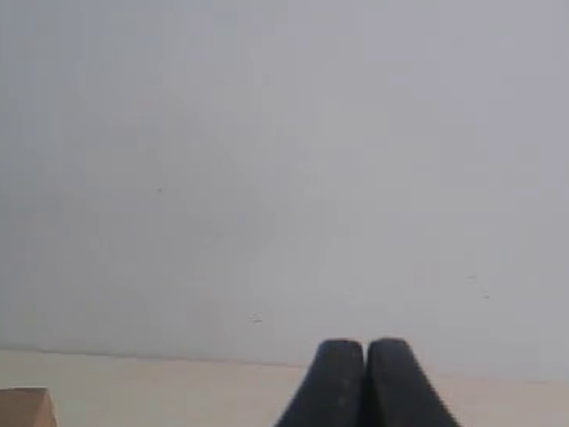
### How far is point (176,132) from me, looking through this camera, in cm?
65.7 centimeters

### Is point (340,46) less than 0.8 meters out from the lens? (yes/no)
yes

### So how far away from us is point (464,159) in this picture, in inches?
25.0 inches

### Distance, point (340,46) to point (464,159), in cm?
14.0 centimeters

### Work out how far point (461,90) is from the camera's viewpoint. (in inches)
24.2 inches

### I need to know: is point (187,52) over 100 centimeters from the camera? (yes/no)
no

